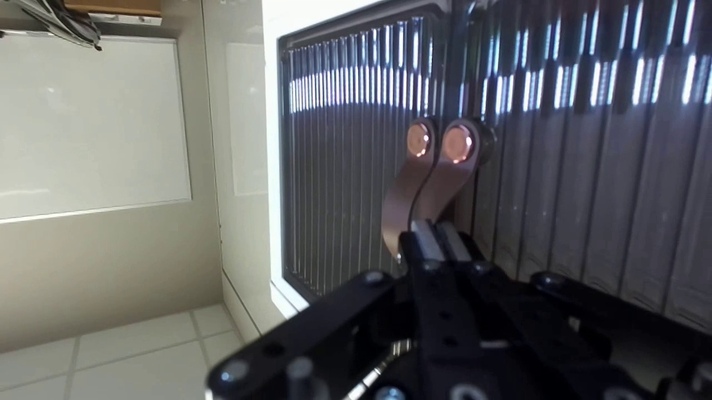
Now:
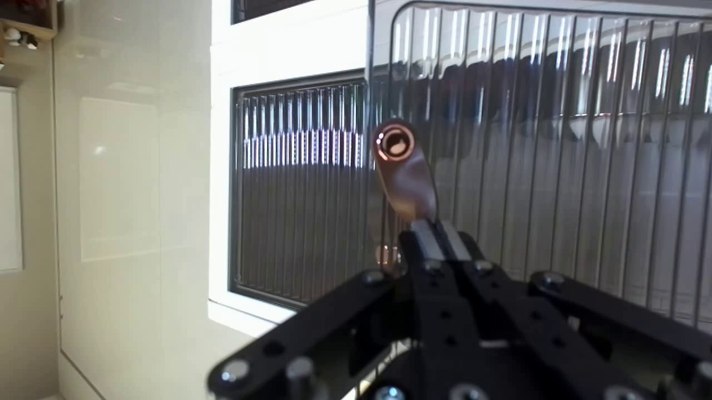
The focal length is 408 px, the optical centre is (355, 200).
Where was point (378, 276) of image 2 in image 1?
on the gripper
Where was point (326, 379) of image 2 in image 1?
on the gripper
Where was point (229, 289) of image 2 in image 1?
[282, 275]
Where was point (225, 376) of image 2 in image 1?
on the gripper
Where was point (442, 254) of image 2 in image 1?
on the gripper
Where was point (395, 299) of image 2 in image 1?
on the gripper
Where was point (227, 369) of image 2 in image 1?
on the gripper
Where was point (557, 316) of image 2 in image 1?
on the gripper
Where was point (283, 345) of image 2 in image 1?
on the gripper
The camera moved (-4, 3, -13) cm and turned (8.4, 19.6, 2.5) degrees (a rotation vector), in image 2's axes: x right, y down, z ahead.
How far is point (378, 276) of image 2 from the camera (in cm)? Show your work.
Same point in image 1: it moves with the camera, so can't triangulate
Depth: about 11.9 cm
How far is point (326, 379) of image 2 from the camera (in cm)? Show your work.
Same point in image 1: it moves with the camera, so can't triangulate
Depth: about 9.3 cm
